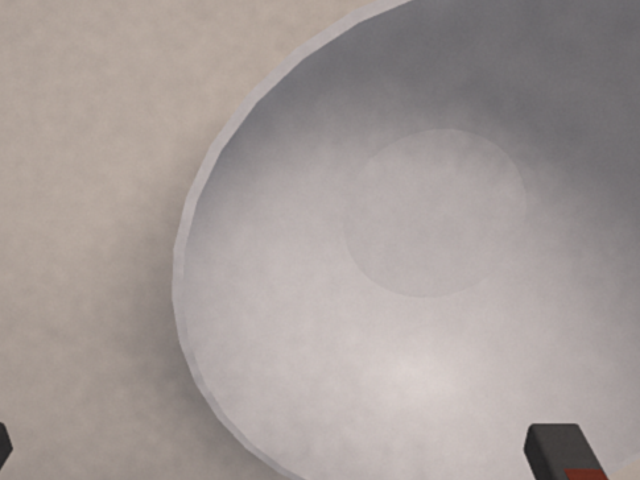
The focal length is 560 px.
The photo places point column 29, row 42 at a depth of 20 centimeters.
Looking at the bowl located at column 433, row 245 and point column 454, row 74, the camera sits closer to point column 454, row 74.
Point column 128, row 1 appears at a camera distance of 19 centimeters.
